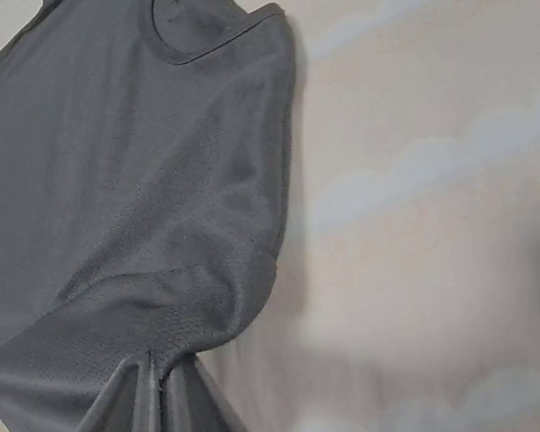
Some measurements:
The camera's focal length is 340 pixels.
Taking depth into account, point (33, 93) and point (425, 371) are 12.9 in apart.
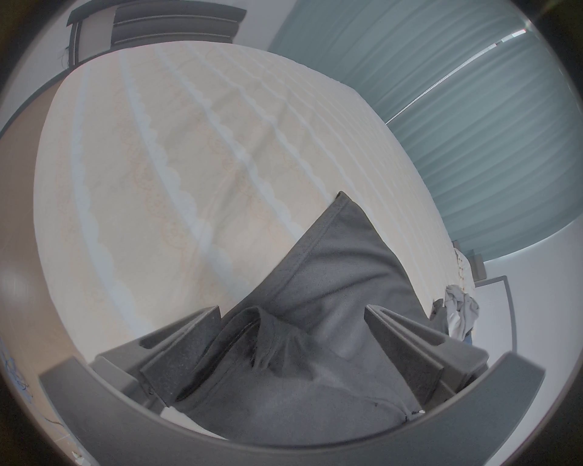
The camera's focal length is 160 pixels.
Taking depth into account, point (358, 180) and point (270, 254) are 8.9 in apart.
